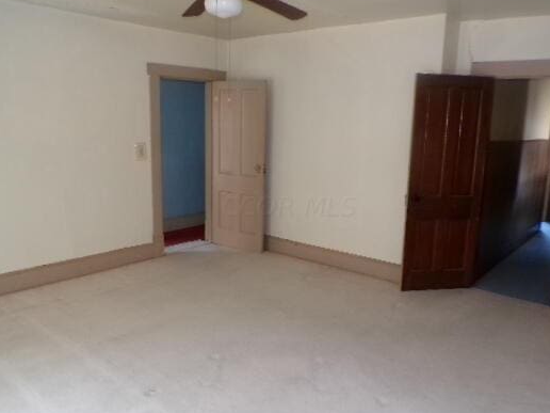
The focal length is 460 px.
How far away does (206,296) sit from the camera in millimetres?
4119

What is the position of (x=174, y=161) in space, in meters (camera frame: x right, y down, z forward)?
(-1.42, -0.63, 6.52)

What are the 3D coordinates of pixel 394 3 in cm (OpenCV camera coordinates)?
(95, -161, 361)

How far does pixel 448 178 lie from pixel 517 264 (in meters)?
1.89

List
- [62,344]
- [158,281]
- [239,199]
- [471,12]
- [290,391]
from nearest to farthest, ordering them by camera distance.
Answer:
[290,391], [62,344], [471,12], [158,281], [239,199]

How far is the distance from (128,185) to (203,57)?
68.2 inches

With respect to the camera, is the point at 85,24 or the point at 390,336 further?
the point at 85,24

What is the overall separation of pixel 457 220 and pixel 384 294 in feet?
3.23

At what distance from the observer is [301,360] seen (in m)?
3.05

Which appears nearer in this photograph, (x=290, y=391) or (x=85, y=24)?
(x=290, y=391)

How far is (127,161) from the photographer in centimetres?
484

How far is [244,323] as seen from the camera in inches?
141

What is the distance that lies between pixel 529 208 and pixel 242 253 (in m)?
3.97

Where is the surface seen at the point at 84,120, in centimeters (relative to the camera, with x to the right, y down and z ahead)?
(-182, -82, 444)

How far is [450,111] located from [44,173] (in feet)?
12.1

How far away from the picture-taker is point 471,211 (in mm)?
4289

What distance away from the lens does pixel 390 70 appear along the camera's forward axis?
14.2 ft

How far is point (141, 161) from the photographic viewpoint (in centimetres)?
496

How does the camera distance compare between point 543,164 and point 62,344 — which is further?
point 543,164

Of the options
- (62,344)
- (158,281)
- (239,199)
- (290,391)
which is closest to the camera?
(290,391)

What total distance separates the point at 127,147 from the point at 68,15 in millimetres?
1317

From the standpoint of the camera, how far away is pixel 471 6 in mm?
3625

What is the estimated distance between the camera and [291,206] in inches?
210
